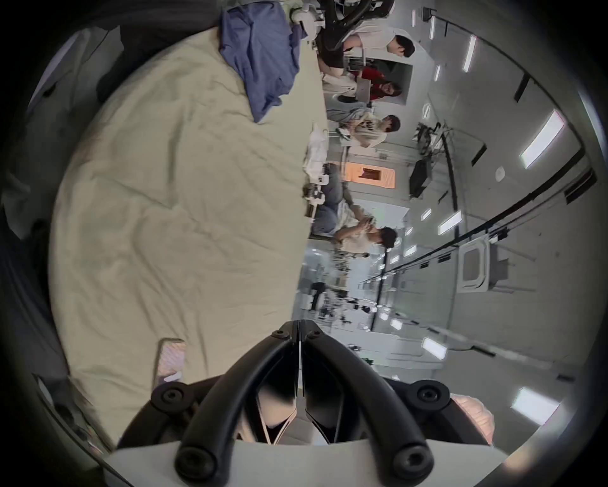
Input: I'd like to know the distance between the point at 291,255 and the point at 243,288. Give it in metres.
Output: approximately 0.36 metres
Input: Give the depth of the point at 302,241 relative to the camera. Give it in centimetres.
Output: approximately 94 centimetres
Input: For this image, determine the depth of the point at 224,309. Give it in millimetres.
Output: approximately 418 millimetres
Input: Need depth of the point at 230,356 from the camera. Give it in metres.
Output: approximately 0.47 metres
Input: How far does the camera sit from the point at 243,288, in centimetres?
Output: approximately 49 centimetres
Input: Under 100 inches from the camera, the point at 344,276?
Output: nope
